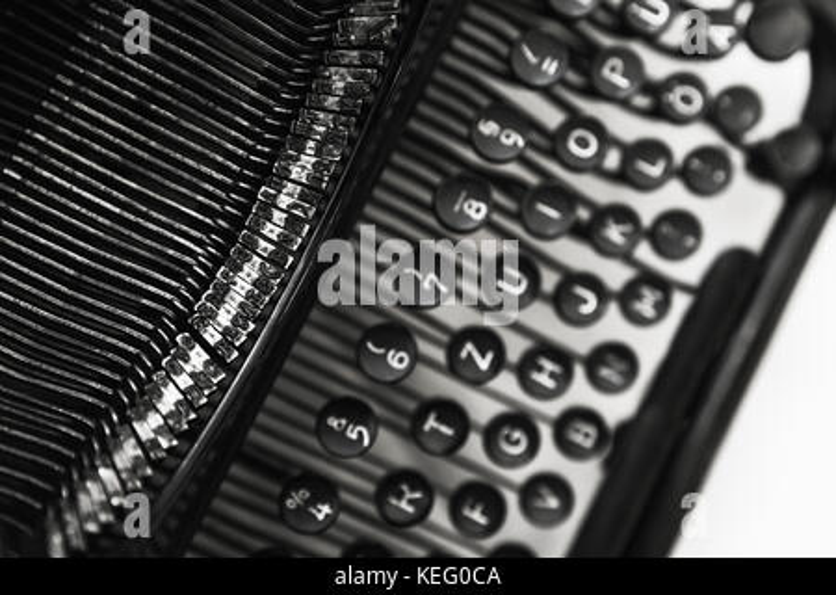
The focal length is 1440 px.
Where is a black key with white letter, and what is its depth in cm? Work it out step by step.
Location: (309, 504)
Endpoints: (279, 508), (339, 501)
Span in the image = √((339 - 279)² + (508 - 501)²) = 60 px
Actual span ≈ 1.3 cm
Depth = focal length × actual span / span in the image = 1440 × 1.3 / 60 = 31.2 cm
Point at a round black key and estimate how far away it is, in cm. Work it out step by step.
Location: (792, 155)
Endpoints: (766, 168), (820, 140)
Span in the image = √((820 - 766)² + (168 - 140)²) = 61 px
Actual span ≈ 1.4 cm
Depth = focal length × actual span / span in the image = 1440 × 1.4 / 61 = 33.0 cm
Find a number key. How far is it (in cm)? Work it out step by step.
Location: (387, 354)
Endpoints: (363, 370), (411, 335)
Span in the image = √((411 - 363)² + (370 - 335)²) = 59 px
Actual span ≈ 1.3 cm
Depth = focal length × actual span / span in the image = 1440 × 1.3 / 59 = 31.7 cm
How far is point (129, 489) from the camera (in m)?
0.29
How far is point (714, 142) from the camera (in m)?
0.33
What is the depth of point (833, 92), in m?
0.33
